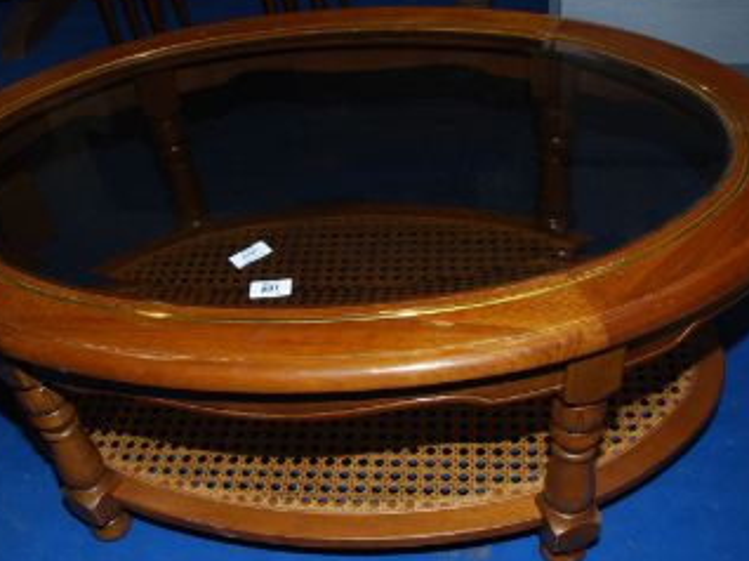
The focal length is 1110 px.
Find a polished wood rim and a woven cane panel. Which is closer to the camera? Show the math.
Polished wood rim: pixel (363, 328), depth ≈ 106.9 cm
Woven cane panel: pixel (366, 449), depth ≈ 142.2 cm
Compare the depths: 106.9 < 142.2
Answer: polished wood rim
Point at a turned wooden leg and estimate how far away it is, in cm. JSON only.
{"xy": [575, 458], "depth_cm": 120.0}
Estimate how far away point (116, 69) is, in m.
1.65
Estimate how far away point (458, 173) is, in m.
1.54
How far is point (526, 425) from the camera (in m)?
1.42
